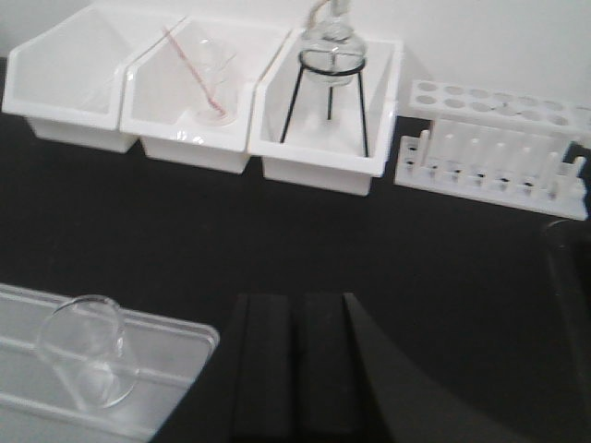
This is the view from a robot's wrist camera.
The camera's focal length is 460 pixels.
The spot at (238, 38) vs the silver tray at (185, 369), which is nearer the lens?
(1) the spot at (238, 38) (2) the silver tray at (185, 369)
2
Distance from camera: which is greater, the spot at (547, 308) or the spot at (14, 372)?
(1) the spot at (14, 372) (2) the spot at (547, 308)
2
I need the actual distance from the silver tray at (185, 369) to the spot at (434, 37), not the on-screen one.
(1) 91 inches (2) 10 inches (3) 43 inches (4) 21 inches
4
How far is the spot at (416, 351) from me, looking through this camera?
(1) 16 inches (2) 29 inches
1
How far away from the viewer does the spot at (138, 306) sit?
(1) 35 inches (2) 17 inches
2
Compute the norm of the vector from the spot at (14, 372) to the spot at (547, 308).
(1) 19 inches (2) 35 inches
1
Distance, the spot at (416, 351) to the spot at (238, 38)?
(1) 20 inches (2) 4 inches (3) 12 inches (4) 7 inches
1
